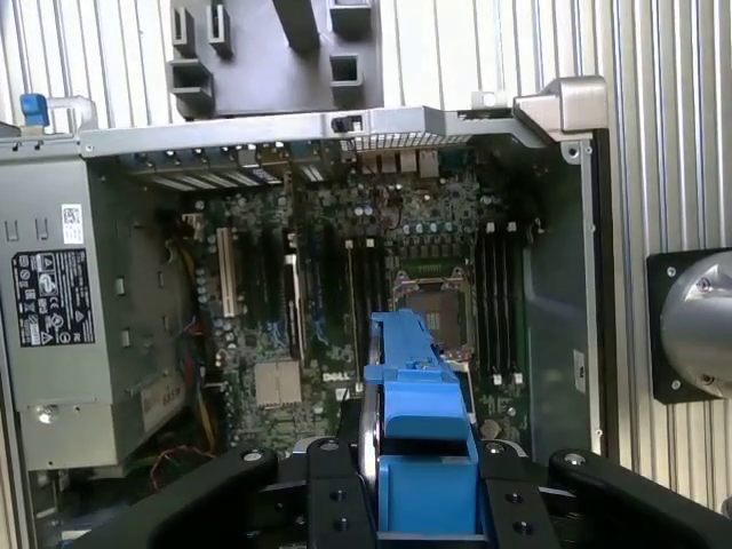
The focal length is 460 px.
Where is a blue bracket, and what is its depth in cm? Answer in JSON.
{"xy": [34, 105], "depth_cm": 29.5}
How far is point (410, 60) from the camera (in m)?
0.459
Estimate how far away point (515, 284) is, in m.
0.450
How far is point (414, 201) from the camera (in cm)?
44.3
